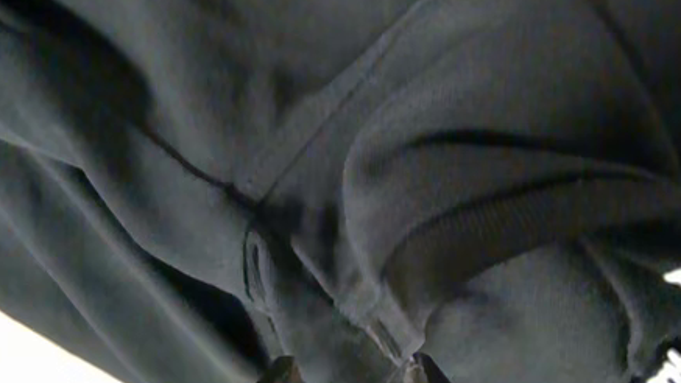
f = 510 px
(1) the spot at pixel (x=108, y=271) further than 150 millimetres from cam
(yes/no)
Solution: Yes.
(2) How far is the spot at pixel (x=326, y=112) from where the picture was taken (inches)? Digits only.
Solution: 5.9
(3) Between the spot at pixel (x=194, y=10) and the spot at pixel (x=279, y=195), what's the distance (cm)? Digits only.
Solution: 6.3
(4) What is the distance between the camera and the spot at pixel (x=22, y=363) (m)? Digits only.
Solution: 0.251
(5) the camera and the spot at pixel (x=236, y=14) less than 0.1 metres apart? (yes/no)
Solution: No.
